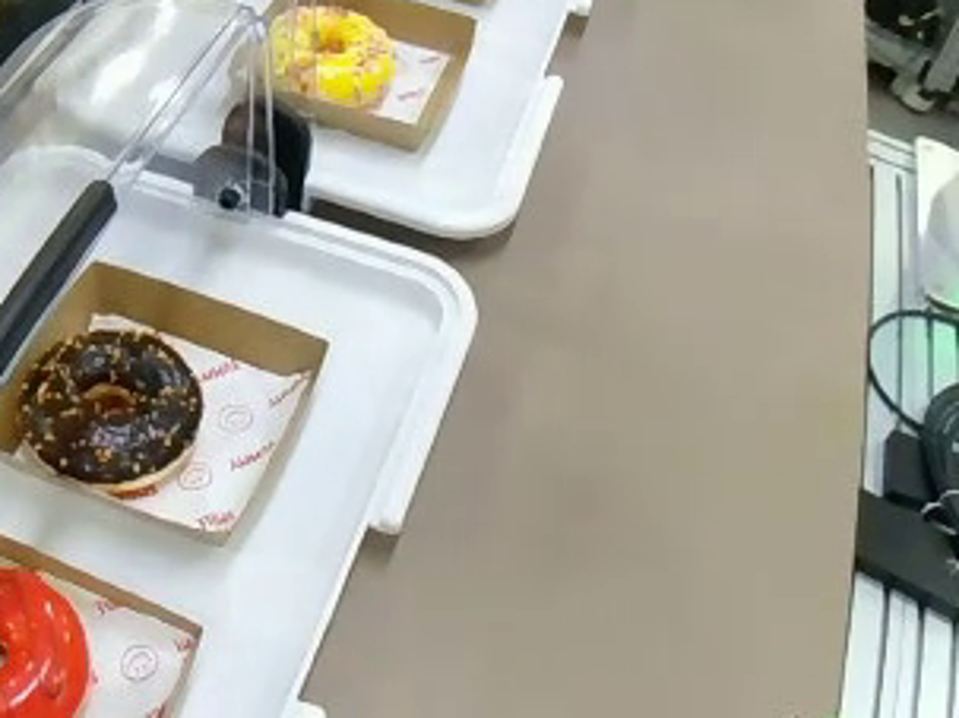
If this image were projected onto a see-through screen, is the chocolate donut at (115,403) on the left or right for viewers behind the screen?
right
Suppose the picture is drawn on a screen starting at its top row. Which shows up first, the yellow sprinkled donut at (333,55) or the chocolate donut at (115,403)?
the yellow sprinkled donut
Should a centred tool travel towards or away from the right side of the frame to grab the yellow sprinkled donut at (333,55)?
away from
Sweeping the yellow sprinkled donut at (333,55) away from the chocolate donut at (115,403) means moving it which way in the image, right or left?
right
